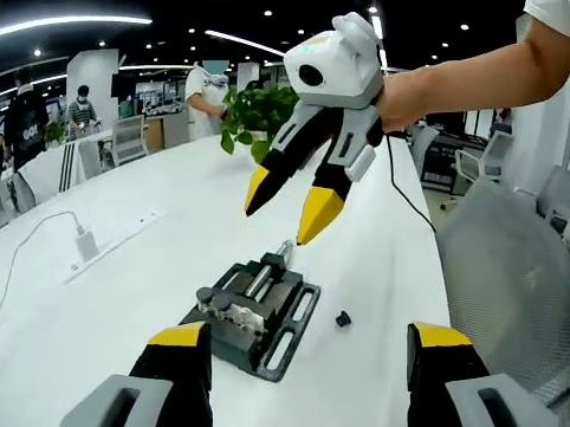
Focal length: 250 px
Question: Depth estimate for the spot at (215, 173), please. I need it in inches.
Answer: The depth is 31.7 inches.

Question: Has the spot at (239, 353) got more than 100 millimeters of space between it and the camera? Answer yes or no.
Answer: Yes

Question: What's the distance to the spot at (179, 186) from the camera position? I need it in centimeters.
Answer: It's roughly 70.3 centimeters from the lens.

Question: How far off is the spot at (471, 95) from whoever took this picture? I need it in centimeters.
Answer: It's roughly 19.3 centimeters from the lens.

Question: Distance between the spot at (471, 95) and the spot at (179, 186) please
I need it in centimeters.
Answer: Roughly 72.8 centimeters.

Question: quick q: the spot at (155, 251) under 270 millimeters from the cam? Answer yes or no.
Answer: No

